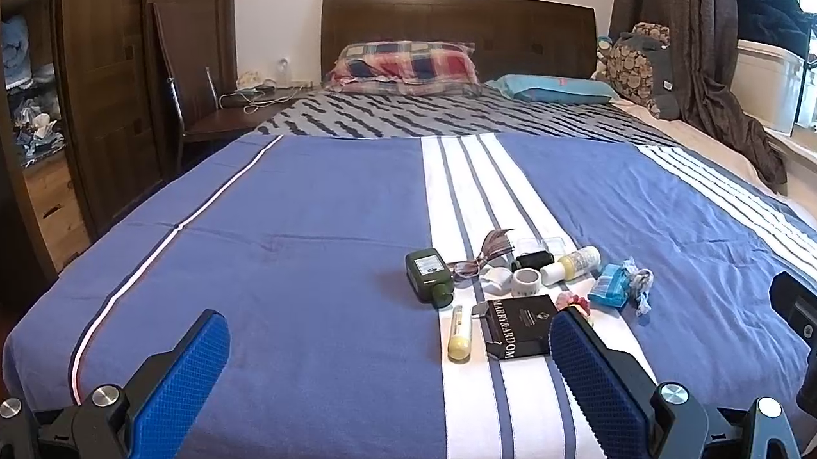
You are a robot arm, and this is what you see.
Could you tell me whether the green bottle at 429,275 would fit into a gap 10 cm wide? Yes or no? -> yes
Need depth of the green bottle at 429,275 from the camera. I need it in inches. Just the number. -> 16.9
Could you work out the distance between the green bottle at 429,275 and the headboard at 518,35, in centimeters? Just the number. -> 183.8
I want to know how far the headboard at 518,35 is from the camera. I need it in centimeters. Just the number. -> 187.1
